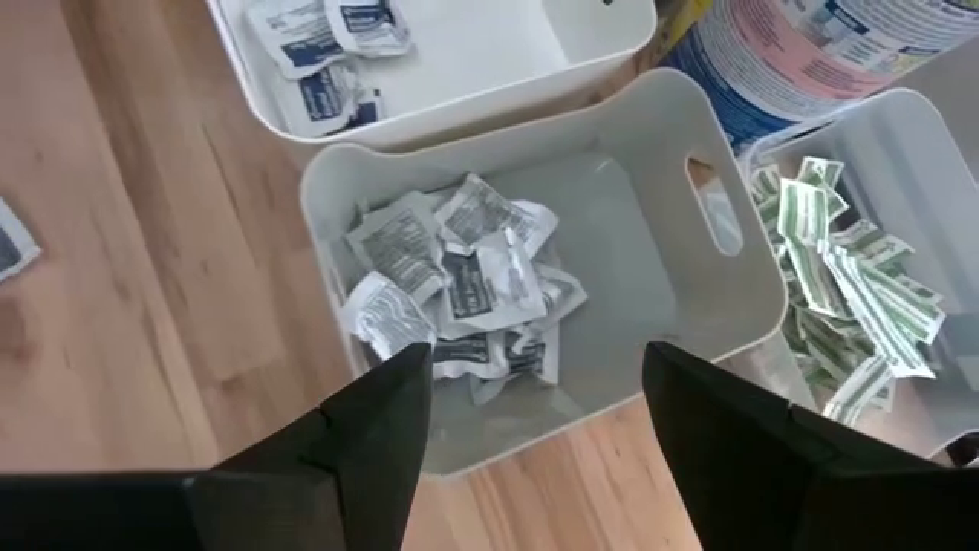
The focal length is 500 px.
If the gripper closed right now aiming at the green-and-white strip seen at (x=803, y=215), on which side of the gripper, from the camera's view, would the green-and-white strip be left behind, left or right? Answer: right
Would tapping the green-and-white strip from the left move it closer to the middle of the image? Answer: no
